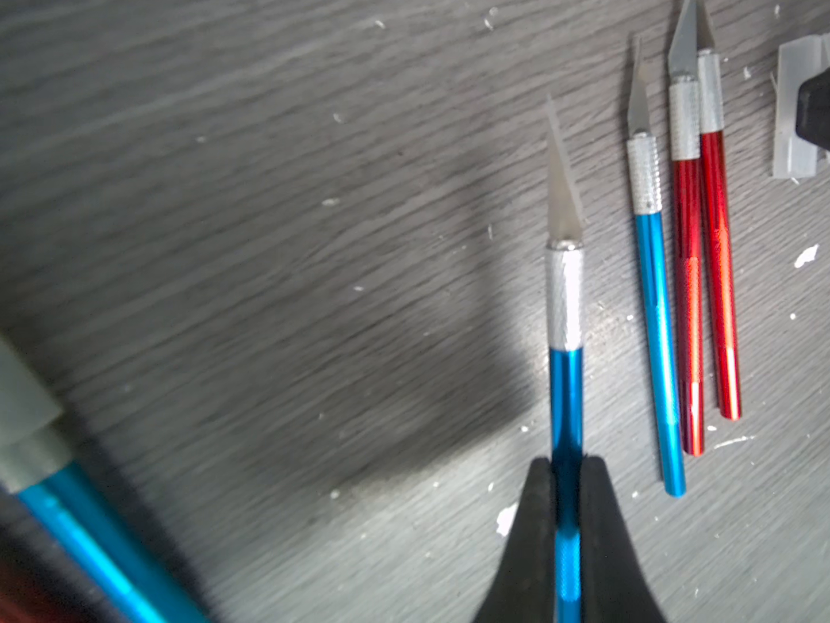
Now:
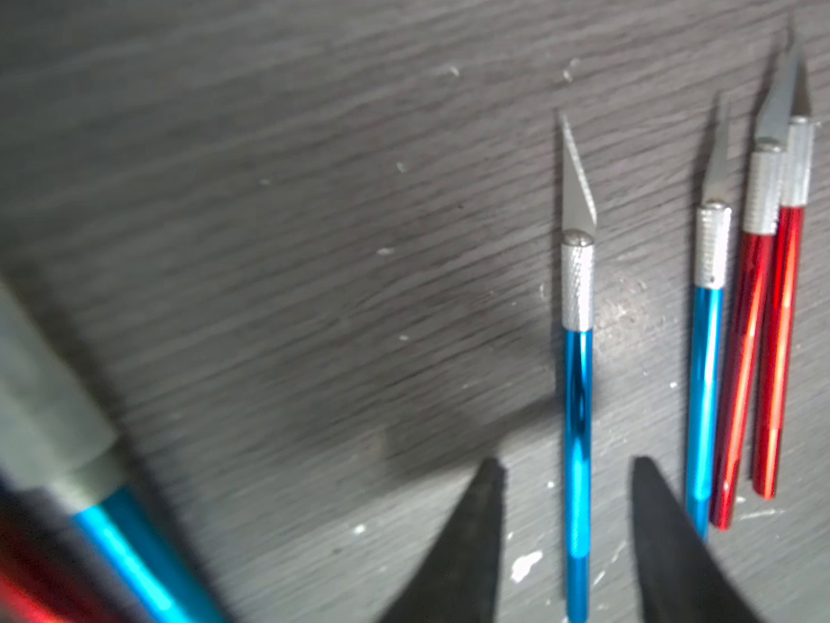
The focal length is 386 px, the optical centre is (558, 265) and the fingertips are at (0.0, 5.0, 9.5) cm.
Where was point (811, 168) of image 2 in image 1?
[724, 97]
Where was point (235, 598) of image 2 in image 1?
[208, 584]
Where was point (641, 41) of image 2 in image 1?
out of view
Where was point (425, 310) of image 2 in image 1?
[377, 259]
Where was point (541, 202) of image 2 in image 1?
[478, 145]
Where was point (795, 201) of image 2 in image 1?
[713, 127]
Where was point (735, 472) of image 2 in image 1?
[701, 400]
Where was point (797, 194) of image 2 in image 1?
[714, 120]
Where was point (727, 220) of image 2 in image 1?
[654, 147]
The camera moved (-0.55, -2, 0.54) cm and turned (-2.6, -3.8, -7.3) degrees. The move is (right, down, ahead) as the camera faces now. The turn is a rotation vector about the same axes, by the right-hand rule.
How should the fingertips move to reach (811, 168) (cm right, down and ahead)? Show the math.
In image 1: (724, 97)
Lens distortion: small, but non-square pixels can throw off triangulation
Estimated depth ~ 11.0 cm
Right of the camera ~ 7.2 cm
Down from the camera ~ -2.6 cm
From the fingertips = (right, down, depth) - fingertips = (7.2, -2.6, 11.0) - (0.0, 5.0, 9.5) = (7.2, -7.6, 1.5) cm
Between the fingers? no
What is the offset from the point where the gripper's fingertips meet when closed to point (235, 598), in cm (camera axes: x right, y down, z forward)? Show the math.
In image 1: (208, 584)
Lens distortion: small
Without the rotation = (208, 584) rotated by (2.6, 3.8, 7.3) degrees = (229, 498)
Disparity in y = 498 - 598 = -100 px
Pixels from centre = 498 - 265 = 233 px
Depth = (focal length * move down - pixels from centre * move ahead) / disparity = (386 * (-2) - 233 * 0.54) / (-100) = (-772 - 125.82) / (-100) = -897.82 / (-100) = 9.0 cm
Right of the camera ~ -7.6 cm
Down from the camera ~ 7.3 cm
From the fingertips = (right, down, depth) - fingertips = (-7.6, 7.3, 9.0) - (0.0, 5.0, 9.5) = (-7.6, 2.3, -0.5) cm
Between the fingers? no
